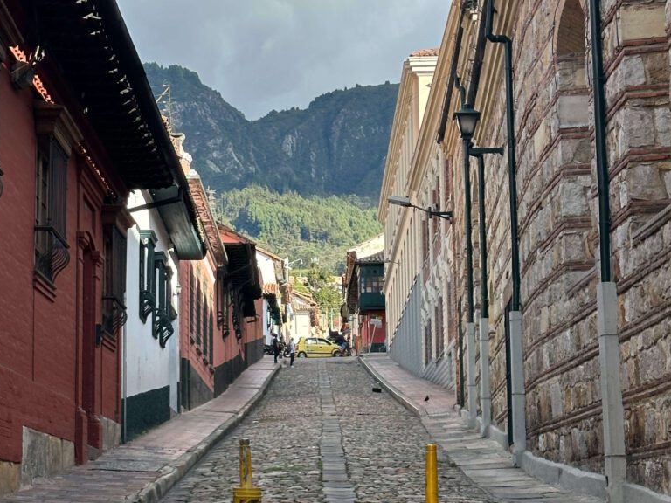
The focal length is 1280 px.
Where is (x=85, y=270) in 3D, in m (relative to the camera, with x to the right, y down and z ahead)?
(-3.15, 0.24, 15.97)

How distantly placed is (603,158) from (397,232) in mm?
42488

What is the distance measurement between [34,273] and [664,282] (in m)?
6.12

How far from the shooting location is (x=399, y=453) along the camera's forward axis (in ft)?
55.4

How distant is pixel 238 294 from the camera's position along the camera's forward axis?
44975mm

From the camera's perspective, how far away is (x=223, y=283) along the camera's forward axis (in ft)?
129

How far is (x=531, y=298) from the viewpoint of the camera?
15.0 metres

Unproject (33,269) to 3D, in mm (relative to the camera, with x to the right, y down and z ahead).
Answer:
(-2912, 173, 12225)

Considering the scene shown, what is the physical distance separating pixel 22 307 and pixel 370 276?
59.8 meters

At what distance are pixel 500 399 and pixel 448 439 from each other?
3.90ft

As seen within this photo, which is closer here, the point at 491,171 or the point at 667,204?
the point at 667,204

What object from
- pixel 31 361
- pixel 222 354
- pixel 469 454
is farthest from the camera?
pixel 222 354

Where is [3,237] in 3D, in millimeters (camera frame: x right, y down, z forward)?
(-2864, -125, 10937)

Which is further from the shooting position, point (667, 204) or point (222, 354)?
point (222, 354)

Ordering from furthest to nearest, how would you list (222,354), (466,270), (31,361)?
(222,354) > (466,270) > (31,361)

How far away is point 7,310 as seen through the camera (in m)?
11.1

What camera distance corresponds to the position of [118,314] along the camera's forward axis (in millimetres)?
17506

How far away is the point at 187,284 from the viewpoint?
27.8 meters

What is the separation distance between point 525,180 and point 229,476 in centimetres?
493

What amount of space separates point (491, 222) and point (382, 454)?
4304 mm

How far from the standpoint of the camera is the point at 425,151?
3776cm

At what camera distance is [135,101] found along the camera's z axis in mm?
13999

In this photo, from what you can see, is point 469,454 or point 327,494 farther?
point 469,454
